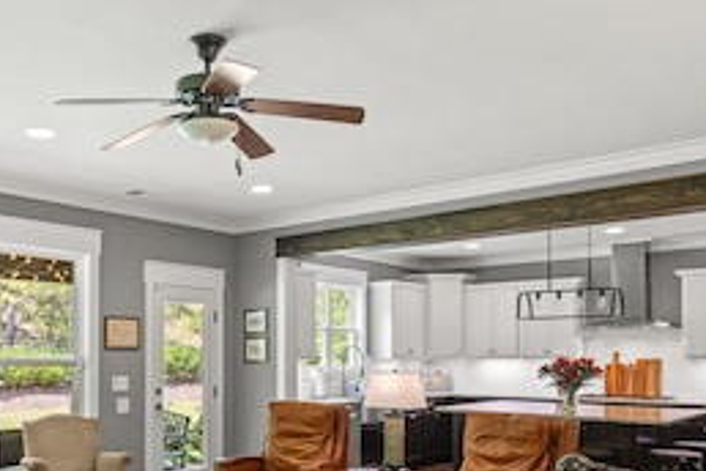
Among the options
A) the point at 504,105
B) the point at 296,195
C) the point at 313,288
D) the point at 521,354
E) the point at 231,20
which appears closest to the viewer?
the point at 231,20

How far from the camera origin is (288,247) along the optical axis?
7.04m

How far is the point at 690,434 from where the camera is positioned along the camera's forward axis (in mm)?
8192

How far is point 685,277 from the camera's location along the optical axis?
350 inches

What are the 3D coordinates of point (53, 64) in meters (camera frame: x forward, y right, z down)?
(3.41, -1.34, -0.75)

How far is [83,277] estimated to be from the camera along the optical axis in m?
5.94

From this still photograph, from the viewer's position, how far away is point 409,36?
340 cm

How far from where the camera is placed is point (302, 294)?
740 cm

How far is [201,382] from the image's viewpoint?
686 centimetres

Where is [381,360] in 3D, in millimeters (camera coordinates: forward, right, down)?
(9409, 307, 1548)

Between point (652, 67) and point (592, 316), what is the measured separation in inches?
225

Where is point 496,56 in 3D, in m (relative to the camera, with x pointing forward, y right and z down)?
(3.67, 0.58, -0.73)

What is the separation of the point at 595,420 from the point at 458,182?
8.00 ft

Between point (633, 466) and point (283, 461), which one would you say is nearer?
point (283, 461)

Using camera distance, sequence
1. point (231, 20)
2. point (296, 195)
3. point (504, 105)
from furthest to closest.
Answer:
1. point (296, 195)
2. point (504, 105)
3. point (231, 20)

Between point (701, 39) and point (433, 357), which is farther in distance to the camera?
point (433, 357)

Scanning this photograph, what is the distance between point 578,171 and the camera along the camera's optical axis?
5.60m

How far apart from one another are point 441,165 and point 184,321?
107 inches

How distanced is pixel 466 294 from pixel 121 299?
523 cm

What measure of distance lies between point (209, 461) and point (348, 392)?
102 inches

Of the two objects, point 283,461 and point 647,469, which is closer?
point 283,461

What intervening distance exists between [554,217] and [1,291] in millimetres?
3966

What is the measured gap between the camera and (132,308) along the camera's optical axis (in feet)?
20.4
